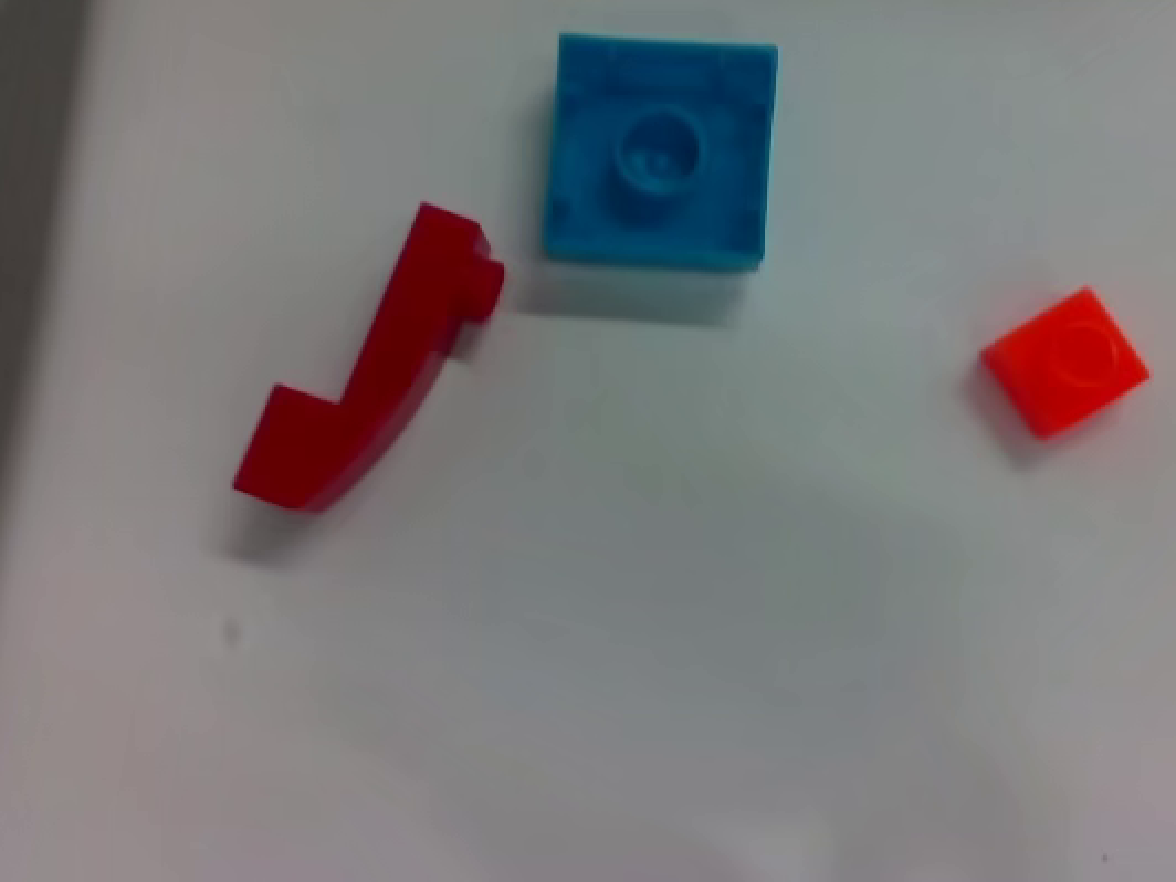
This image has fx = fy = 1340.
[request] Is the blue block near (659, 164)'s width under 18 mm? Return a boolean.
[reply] false
